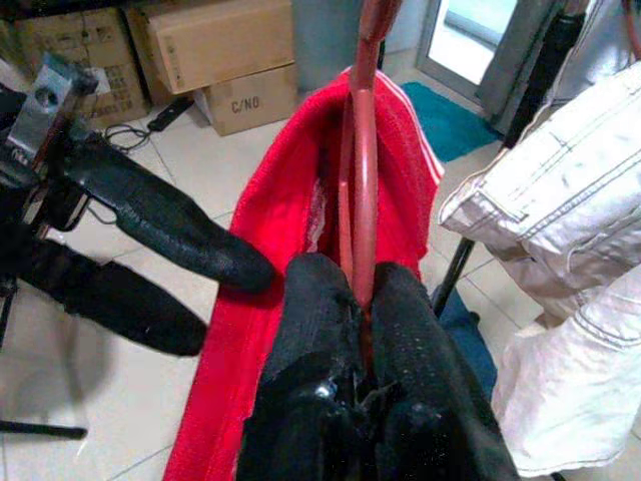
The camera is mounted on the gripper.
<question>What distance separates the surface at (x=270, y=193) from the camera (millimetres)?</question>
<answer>Approximately 135 millimetres</answer>
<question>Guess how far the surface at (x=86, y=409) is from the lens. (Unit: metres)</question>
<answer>Approximately 0.857 metres</answer>
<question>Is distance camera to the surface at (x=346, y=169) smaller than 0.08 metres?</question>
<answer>No</answer>
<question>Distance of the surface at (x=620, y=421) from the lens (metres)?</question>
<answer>Approximately 0.408 metres</answer>
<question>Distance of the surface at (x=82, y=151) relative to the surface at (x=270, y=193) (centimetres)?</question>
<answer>Approximately 6.9 centimetres</answer>
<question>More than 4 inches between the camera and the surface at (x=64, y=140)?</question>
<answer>Yes</answer>
